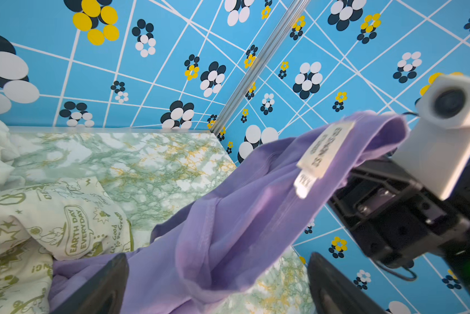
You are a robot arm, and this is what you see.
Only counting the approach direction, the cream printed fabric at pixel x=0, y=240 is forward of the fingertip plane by 10 cm.
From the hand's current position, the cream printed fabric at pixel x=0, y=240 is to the left.
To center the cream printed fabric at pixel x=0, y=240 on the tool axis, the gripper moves 26 cm left and 10 cm down.
